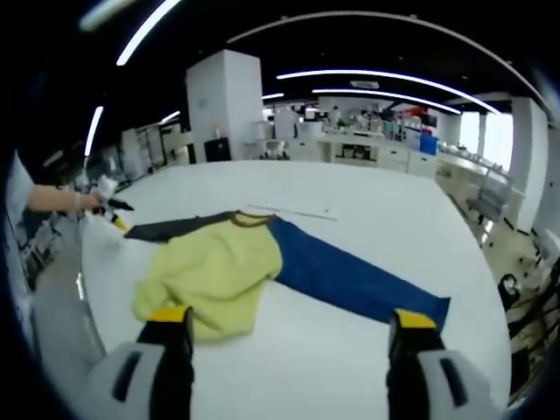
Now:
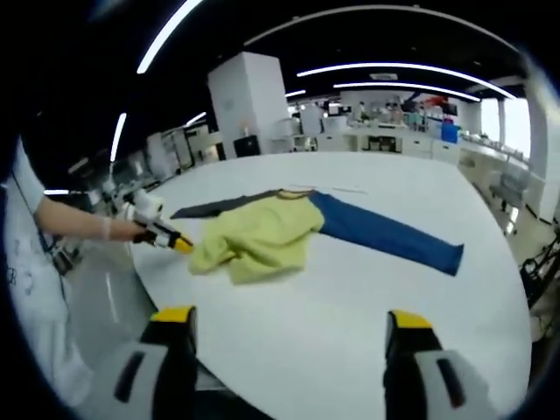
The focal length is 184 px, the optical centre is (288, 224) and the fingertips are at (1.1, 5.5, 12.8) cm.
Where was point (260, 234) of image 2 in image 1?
[206, 278]
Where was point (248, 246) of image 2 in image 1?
[187, 301]
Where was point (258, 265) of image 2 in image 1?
[199, 326]
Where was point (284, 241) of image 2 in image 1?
[231, 294]
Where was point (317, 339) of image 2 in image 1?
out of view
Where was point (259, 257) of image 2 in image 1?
[199, 316]
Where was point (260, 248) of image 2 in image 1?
[200, 305]
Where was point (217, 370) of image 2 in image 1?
out of view
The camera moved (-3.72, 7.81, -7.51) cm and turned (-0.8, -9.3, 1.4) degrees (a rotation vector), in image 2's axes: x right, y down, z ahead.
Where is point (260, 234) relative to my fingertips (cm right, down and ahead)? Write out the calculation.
Match in image 1: (206, 278)
Lens distortion: too large to triangulate
Depth ≈ 37.3 cm
Right of the camera ≈ -5.8 cm
Down from the camera ≈ 1.9 cm
From the fingertips = (right, down, depth) - fingertips = (-5.8, 1.9, 37.3) - (1.1, 5.5, 12.8) = (-6.9, -3.6, 24.5) cm
Would the fingertips close on that exact spot? no
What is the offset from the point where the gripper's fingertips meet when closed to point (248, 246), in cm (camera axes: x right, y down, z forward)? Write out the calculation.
Match in image 1: (187, 301)
Lens distortion: too large to triangulate
Depth ≈ 33.2 cm
Right of the camera = (x - centre x) × depth / focal length = (248 - 288) × 33.2 / 184 = -7.2 cm
Down from the camera = (y - centre y) × depth / focal length = (246 - 224) × 33.2 / 184 = 4.0 cm
From the fingertips = (right, down, depth) - fingertips = (-7.2, 4.0, 33.2) - (1.1, 5.5, 12.8) = (-8.3, -1.5, 20.4) cm
Would the fingertips close on that exact spot? no
